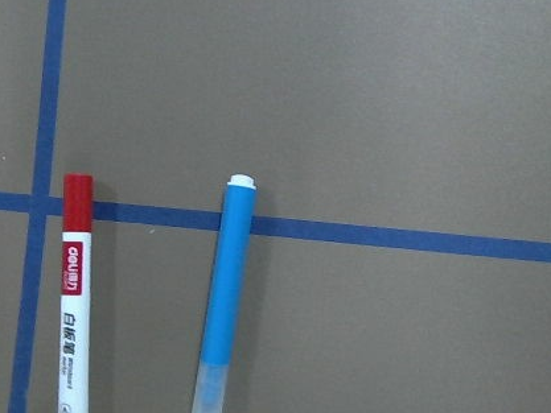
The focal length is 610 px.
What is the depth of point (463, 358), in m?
0.313
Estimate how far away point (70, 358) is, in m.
0.316
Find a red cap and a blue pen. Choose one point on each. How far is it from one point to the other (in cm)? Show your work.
Red cap: at (78, 197), depth ≈ 32.2 cm
Blue pen: at (227, 276), depth ≈ 31.4 cm
Offset in the image plane ≈ 8.9 cm
Depth offset = 32.2 - 31.4 = 0.8 cm
Distance = √(offset in the image plane² + depth offset²) = √(8.9² + 0.8²) = 8.9 cm
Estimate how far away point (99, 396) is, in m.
0.329
